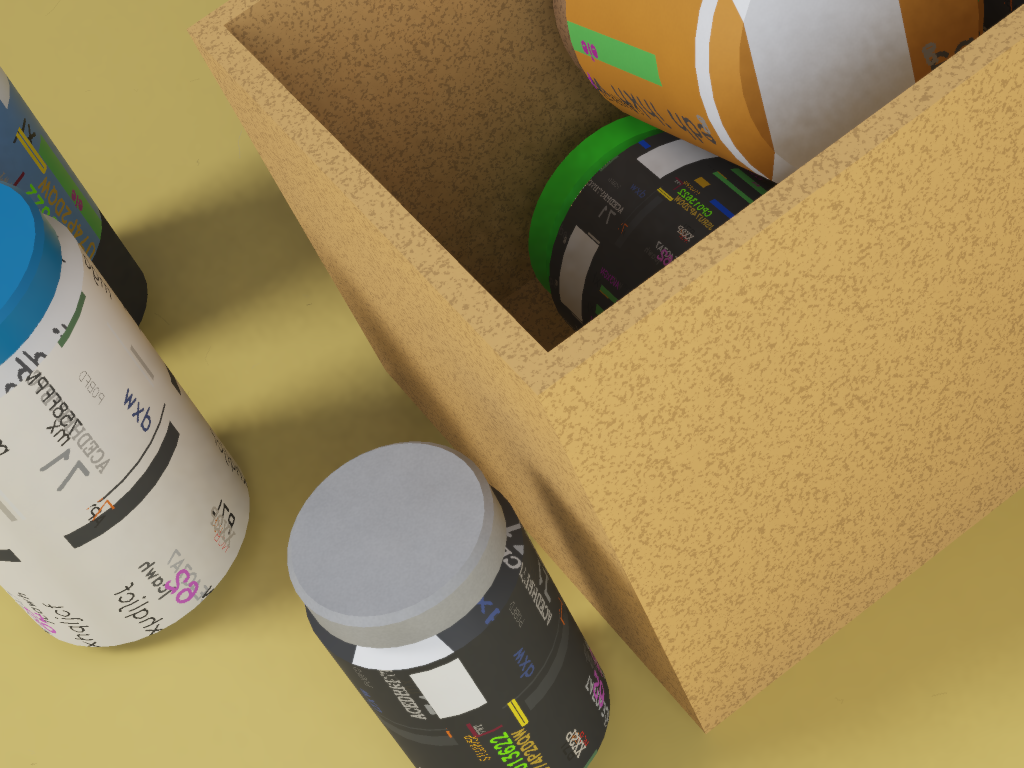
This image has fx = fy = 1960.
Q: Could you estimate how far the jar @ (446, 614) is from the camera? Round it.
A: Roughly 51 centimetres
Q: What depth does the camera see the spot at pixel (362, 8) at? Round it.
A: Roughly 61 centimetres
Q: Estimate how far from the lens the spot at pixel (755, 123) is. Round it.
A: Roughly 53 centimetres
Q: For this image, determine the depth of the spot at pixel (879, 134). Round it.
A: Roughly 48 centimetres
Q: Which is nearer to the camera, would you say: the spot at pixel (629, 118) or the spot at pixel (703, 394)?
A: The spot at pixel (703, 394)
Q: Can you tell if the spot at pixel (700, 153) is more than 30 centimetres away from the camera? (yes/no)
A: Yes
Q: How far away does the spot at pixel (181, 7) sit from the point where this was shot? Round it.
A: Roughly 89 centimetres
